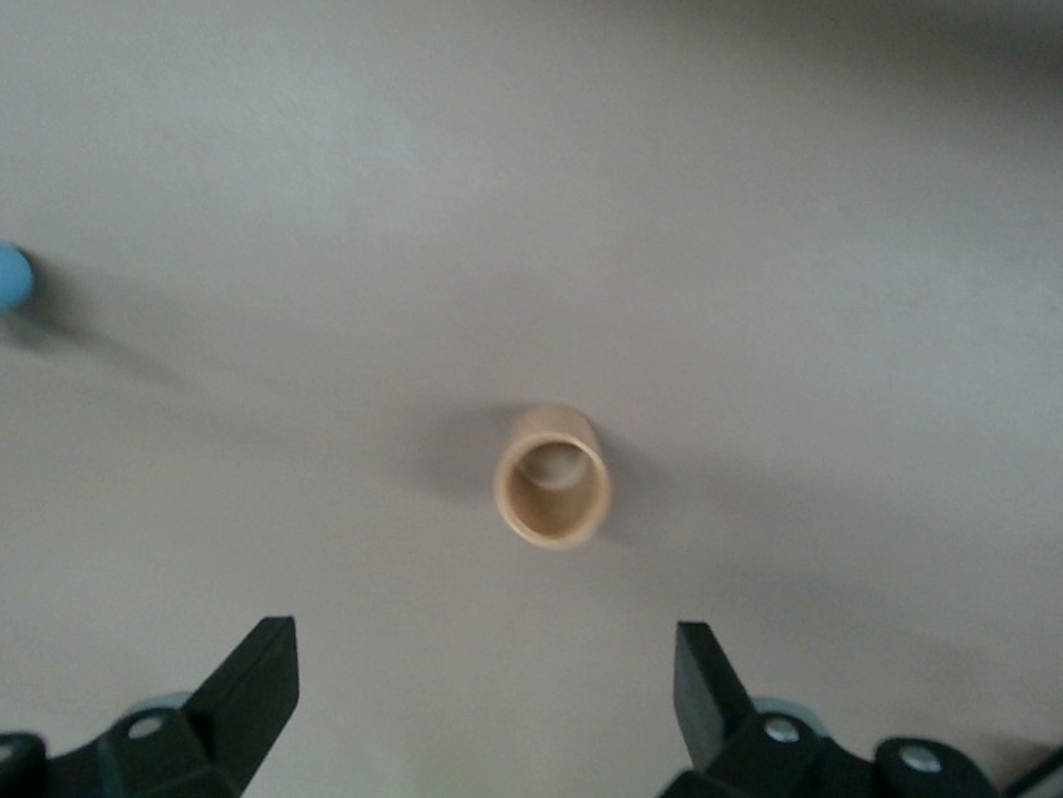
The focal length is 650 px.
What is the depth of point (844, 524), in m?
0.585
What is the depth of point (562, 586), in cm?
60.6
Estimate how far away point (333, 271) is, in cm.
55.4
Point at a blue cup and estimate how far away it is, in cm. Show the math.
Location: (12, 280)
Edge pixels: (18, 246), (18, 308)
Span in pixels = 308 - 246 = 62 px
Physical span ≈ 5.4 cm
Depth = focal length · physical span / span in pixels = 650 · 5.4 / 62 = 56.6 cm
